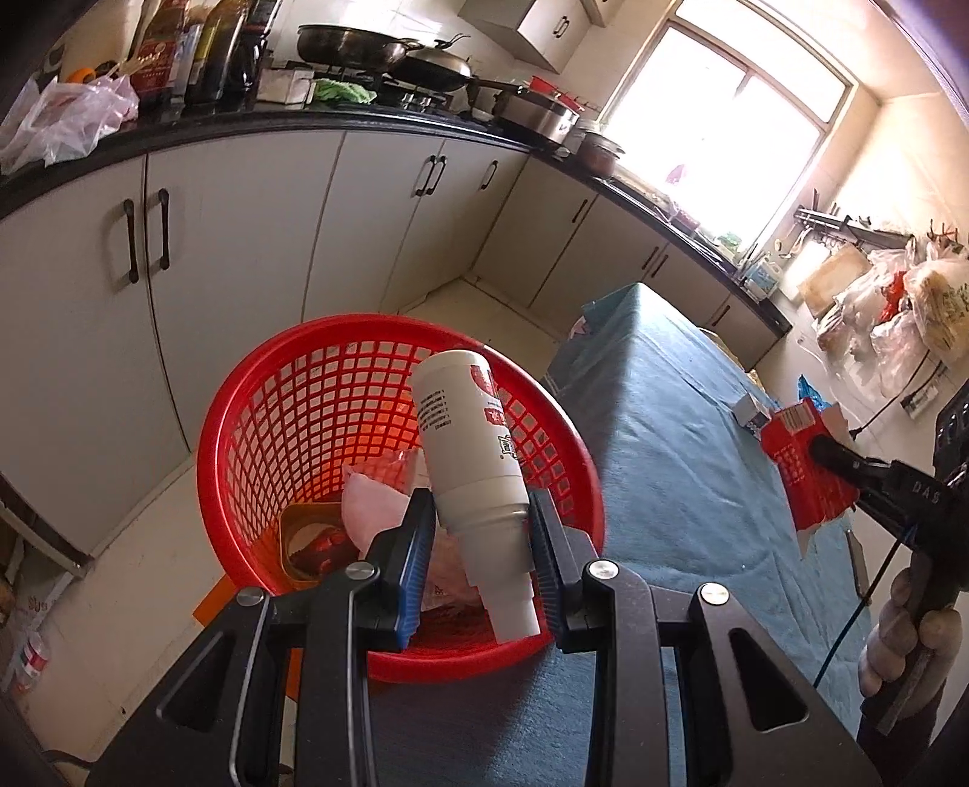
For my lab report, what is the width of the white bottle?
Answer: 2.8cm
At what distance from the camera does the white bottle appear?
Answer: 11.3cm
